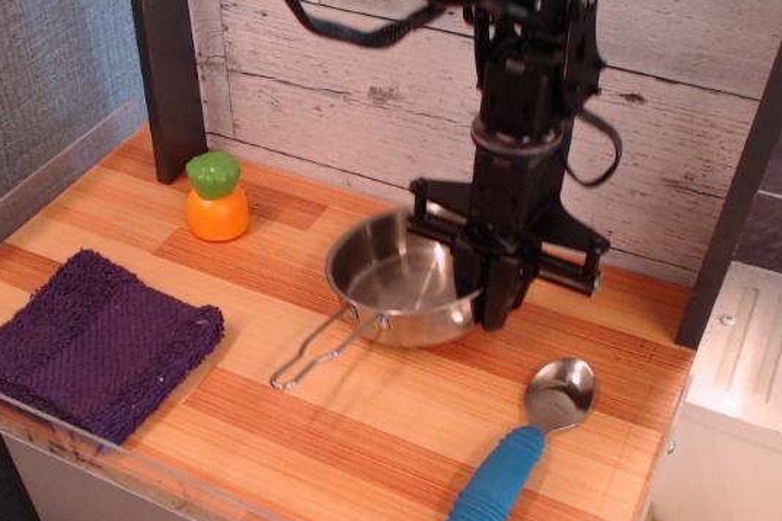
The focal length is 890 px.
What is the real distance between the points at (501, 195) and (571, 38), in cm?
8.3
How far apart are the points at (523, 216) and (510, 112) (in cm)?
5.1
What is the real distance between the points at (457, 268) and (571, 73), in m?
0.12
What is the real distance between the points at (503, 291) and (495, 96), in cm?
10.0
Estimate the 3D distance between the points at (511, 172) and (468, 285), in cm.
7.1
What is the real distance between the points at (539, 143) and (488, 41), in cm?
4.9
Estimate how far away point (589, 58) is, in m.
0.37
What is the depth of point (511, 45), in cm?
38.4
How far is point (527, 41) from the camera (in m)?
0.39
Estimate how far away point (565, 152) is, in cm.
42.6
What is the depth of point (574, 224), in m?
0.42
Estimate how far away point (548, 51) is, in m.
0.38
